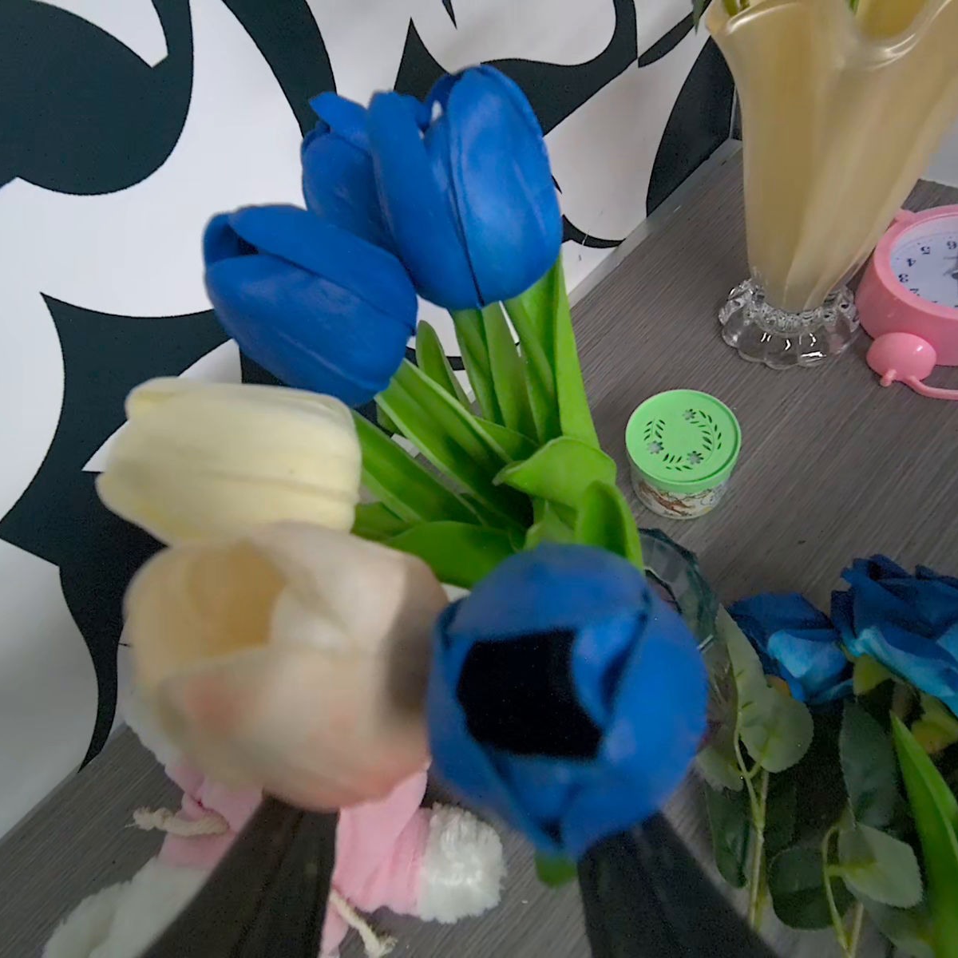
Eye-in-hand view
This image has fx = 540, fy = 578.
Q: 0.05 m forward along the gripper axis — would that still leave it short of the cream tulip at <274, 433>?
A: No.
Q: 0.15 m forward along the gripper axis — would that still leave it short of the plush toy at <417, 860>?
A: No.
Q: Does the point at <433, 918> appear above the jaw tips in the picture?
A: No.
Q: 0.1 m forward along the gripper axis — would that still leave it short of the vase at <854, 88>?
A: Yes.
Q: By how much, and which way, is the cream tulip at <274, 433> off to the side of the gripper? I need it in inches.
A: 1.2 in to the left, more or less.
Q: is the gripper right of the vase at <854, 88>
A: No.
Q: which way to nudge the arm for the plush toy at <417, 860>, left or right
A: Left, judging by the image.
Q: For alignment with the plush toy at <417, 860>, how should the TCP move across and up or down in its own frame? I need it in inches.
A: Shift 0.6 in to the left and 8.0 in down.
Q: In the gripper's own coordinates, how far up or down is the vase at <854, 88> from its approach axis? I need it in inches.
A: In the tool frame, the vertical correction needed to align with the vase at <854, 88> is 4.7 in up.
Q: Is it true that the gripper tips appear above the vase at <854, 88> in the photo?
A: No.
